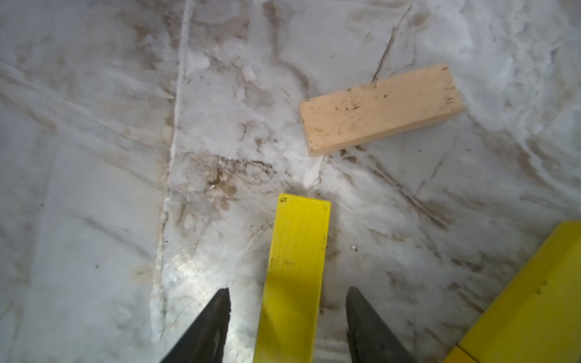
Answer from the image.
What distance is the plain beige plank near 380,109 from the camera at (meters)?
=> That's 0.120 m.
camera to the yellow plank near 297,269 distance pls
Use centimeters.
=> That's 10.8 cm.
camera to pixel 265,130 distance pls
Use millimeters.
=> The depth is 135 mm.
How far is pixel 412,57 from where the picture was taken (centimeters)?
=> Somewhere near 13.9 cm.
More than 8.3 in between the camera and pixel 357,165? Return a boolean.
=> false
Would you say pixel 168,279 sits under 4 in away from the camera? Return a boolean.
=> false
